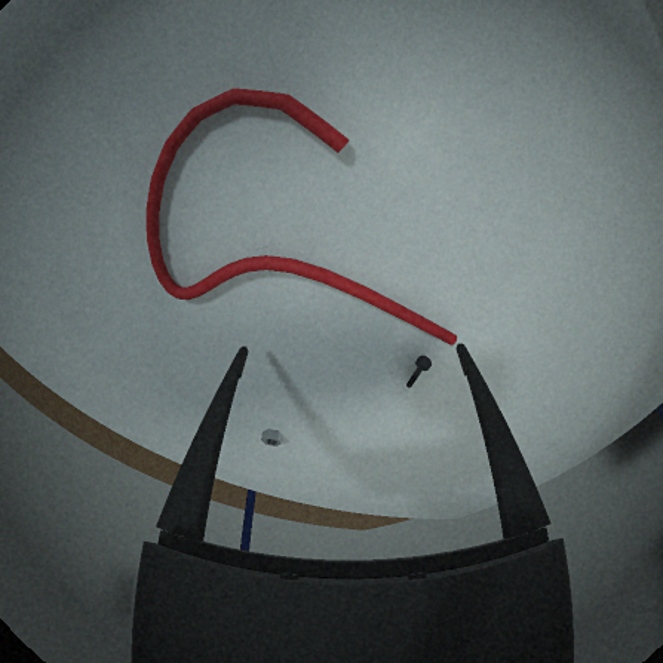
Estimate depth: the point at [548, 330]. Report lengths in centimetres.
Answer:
15.4 cm
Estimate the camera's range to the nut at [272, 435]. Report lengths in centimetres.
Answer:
22.8 cm
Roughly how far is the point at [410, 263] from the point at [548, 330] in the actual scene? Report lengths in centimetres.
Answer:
11.7 cm
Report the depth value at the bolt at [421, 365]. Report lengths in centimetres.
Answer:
16.2 cm
